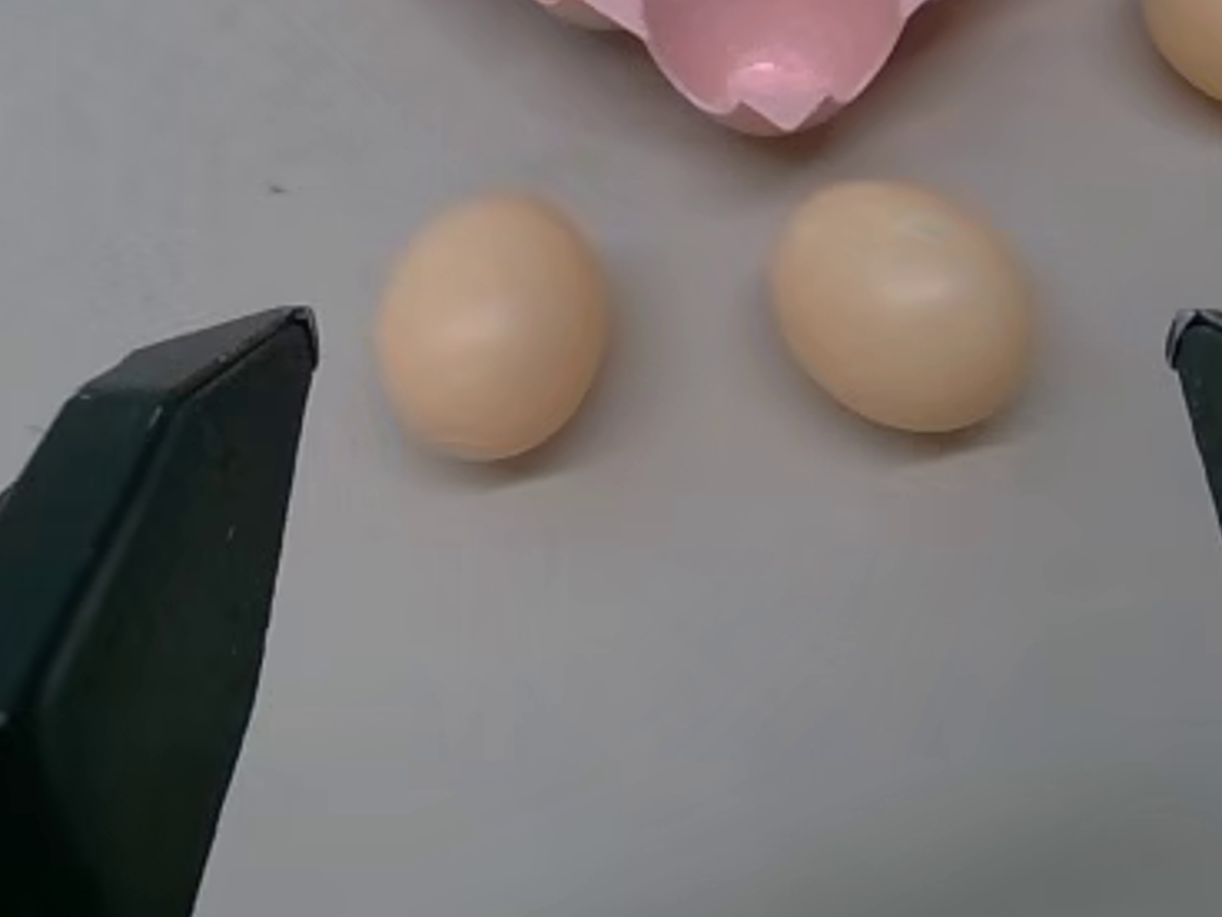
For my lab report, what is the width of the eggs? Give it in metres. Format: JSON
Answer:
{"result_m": 0.039}
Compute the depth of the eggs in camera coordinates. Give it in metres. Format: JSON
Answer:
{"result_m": 0.205}
